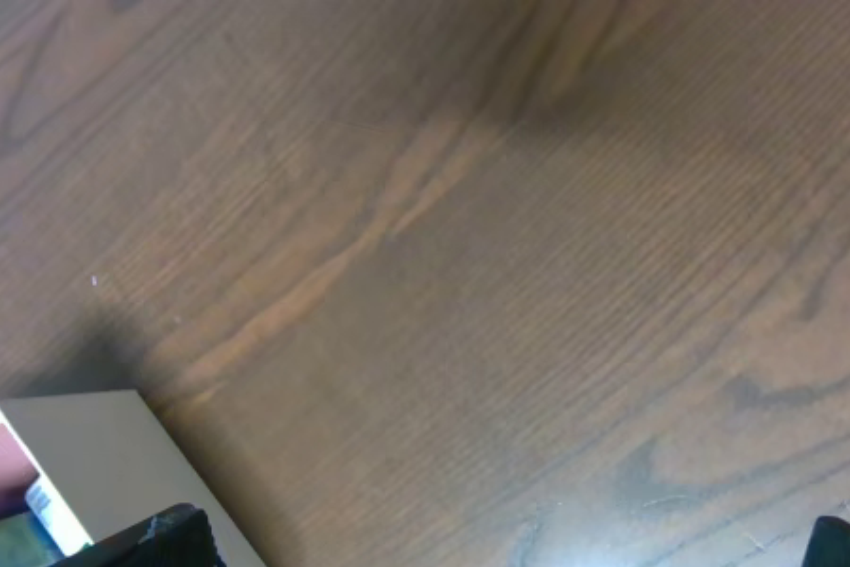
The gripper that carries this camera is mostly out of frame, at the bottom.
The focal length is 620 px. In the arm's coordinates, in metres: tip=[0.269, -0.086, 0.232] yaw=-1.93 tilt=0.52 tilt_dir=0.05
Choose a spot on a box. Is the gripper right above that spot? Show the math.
Box: pixel (84, 443)
Going straight down, the gripper lands at: (603, 422)
Error right in the picture: about -0.278 m
Error up in the picture: about -0.014 m
Picture right, in the arm's axes = (cos(yaw), sin(yaw)) = (cos(-1.93), sin(-1.93)) = (-0.352, -0.936)
Picture up, in the arm's axes = (-sin(yaw), cos(yaw)) = (0.936, -0.352)
Move = error right * picture right + error up * picture up = -0.278 * (-0.352, -0.936) + (-0.014) * (0.936, -0.352) = (0.085, 0.265) m
Goal = tip + move = (0.269, -0.086) + (0.085, 0.265) = (0.354, 0.179) m
Distance to move = sqrt(0.085^2 + 0.265^2) = 0.278 m
Lined up (within 0.02 m)? 0.278 >= 0.02, so no
